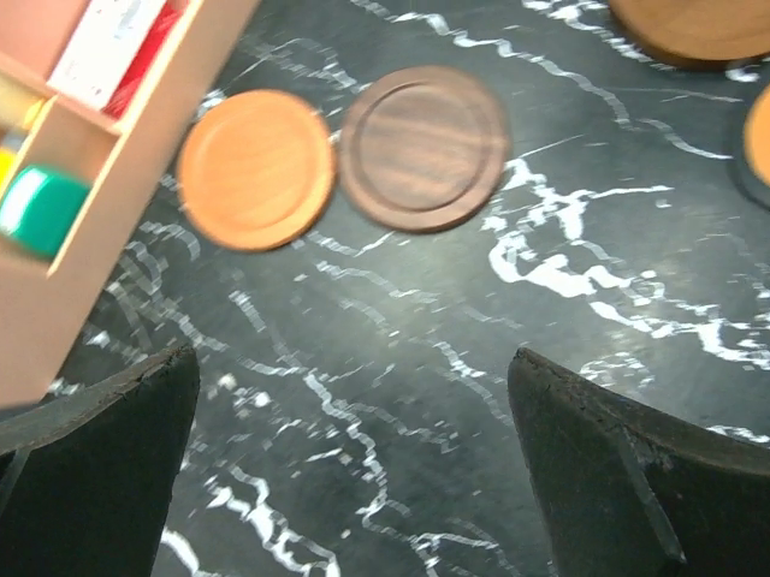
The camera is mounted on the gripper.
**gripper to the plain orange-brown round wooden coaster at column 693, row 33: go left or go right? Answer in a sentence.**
I'd say right.

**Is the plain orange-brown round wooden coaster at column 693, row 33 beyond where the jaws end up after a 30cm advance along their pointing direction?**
no

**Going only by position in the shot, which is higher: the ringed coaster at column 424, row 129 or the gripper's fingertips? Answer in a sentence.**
In the shot, the ringed coaster at column 424, row 129 appears higher than the gripper's fingertips.

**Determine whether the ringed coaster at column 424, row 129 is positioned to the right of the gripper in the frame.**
yes

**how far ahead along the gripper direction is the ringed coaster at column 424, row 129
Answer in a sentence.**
It's 15.8cm.

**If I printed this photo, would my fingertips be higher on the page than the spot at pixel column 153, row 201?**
No.

